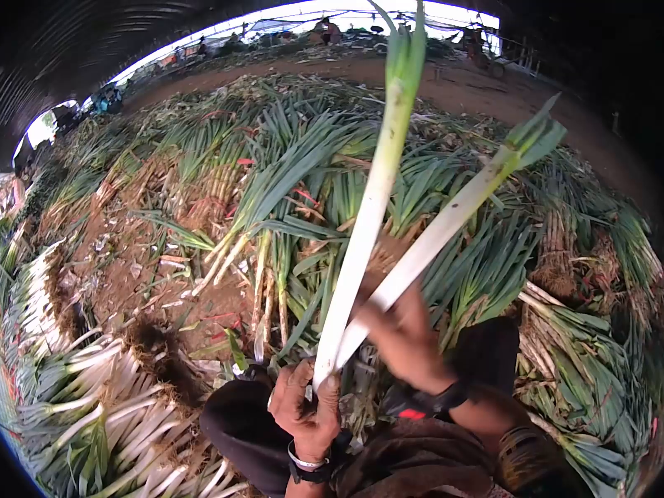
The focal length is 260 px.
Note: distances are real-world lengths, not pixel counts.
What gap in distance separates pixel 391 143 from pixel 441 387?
0.739ft

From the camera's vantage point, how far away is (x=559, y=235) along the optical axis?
36.85 inches

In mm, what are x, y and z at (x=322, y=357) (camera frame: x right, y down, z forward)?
(-10, 98, 217)

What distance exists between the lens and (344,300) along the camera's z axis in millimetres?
202

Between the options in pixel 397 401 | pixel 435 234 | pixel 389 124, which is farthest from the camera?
pixel 397 401

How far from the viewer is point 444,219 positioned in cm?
20.9

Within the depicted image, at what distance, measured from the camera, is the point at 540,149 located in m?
0.23

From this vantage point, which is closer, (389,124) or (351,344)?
(389,124)

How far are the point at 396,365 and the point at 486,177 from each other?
0.640 feet

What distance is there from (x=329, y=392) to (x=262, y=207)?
791 millimetres

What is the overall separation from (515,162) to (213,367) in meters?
1.08

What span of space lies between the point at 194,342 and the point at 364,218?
1055 millimetres

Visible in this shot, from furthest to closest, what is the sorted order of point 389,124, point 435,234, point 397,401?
point 397,401
point 435,234
point 389,124

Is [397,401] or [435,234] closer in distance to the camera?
[435,234]

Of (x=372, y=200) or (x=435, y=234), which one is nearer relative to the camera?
(x=372, y=200)

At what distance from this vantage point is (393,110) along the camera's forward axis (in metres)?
0.17

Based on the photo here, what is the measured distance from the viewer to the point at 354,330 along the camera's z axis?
0.725 ft

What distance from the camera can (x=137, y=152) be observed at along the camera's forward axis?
2180mm

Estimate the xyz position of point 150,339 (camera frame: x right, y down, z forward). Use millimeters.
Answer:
(-845, 421, 912)

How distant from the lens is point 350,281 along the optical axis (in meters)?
0.20

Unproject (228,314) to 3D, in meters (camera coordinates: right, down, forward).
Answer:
(-0.444, 0.281, 1.009)

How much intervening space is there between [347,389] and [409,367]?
56.2cm

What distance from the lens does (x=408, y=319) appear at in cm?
20.5
